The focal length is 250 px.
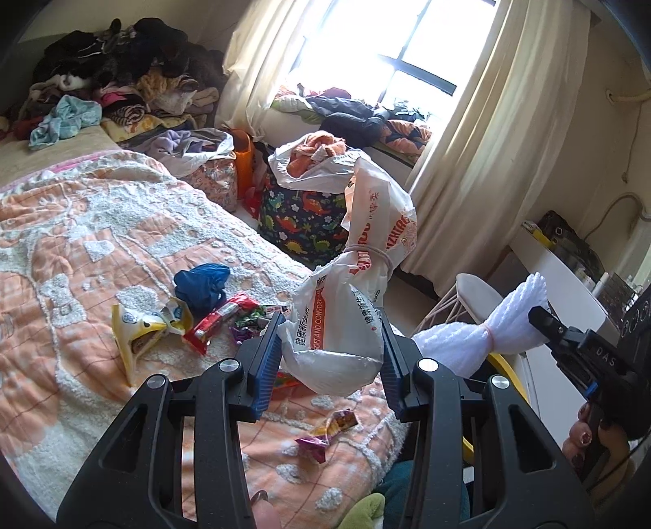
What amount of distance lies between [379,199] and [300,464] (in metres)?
0.23

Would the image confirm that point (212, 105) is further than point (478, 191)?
Yes

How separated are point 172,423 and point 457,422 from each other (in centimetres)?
8.7

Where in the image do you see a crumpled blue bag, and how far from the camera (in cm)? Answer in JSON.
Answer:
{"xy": [202, 281], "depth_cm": 24.3}

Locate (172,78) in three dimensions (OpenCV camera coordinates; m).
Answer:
(-0.891, -1.053, 0.968)

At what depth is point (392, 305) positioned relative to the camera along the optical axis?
1.32m

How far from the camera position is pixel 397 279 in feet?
4.99

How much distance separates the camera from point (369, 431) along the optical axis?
0.749 ft

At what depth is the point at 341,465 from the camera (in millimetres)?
182

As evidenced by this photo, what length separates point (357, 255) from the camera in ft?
0.41

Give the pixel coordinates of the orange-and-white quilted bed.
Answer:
(81, 228)

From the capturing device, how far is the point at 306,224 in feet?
3.90

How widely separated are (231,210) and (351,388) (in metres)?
1.50

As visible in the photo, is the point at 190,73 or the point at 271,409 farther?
the point at 190,73

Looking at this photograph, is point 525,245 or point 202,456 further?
point 525,245

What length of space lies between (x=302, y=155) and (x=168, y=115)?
0.95 m

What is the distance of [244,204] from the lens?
5.054 feet

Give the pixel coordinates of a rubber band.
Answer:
(371, 250)

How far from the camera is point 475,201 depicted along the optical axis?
1142 mm

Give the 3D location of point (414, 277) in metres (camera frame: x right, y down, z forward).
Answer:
(0.558, 0.114, 1.491)
